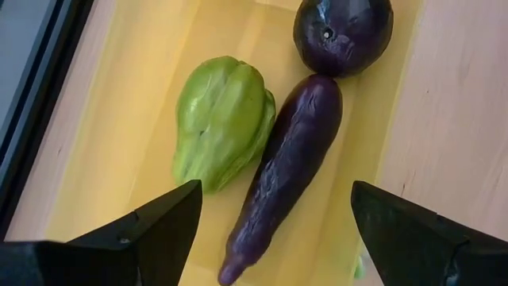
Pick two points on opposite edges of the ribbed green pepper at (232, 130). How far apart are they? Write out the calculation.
Real size ≈ 6.4 cm
Edge pixels: (176, 112), (266, 141)
Size in the image = √((266 - 176)² + (141 - 112)²) = 95 px
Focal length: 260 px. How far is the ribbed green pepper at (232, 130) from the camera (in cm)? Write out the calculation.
Distance = focal length × real size / size in the image = 260 × 6.4 / 95 = 17.5 cm
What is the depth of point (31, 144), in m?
0.229
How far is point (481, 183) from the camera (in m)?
0.203
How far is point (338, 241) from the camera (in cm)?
20.9
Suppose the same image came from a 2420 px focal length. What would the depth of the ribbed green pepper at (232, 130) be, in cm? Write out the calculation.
Distance = focal length × real size / size in the image = 2420 × 6.4 / 95 = 163.0 cm
